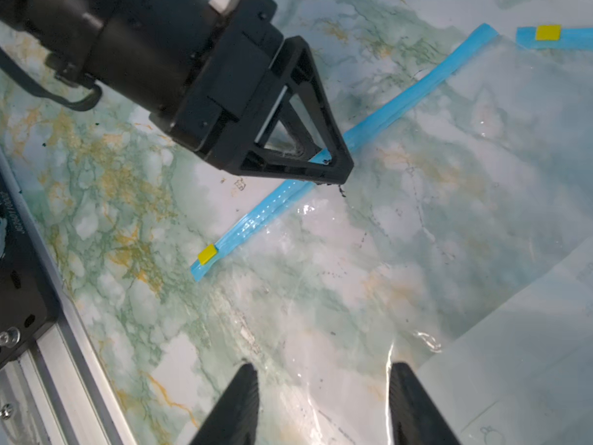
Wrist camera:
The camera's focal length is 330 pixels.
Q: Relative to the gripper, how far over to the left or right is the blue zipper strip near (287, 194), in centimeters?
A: 2.1cm to the left
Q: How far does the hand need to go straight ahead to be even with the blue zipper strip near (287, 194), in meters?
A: Approx. 0.150m
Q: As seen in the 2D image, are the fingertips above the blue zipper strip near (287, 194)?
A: No
